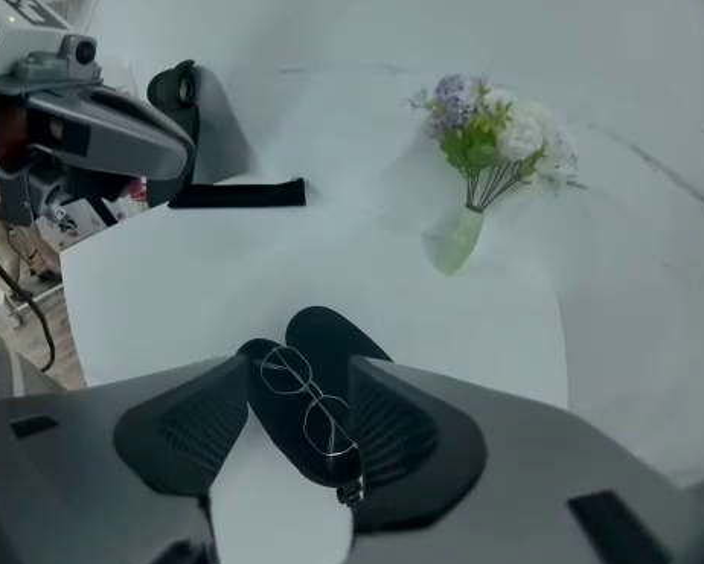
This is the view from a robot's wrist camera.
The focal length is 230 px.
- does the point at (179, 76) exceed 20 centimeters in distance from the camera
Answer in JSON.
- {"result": true}
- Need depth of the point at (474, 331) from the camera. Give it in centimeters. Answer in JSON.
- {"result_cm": 34}
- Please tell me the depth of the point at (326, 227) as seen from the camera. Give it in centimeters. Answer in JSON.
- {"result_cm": 47}
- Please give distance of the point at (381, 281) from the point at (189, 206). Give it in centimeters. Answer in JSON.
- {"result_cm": 48}
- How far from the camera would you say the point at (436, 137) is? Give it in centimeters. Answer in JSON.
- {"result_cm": 31}
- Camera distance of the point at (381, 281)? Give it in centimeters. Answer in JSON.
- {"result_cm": 39}
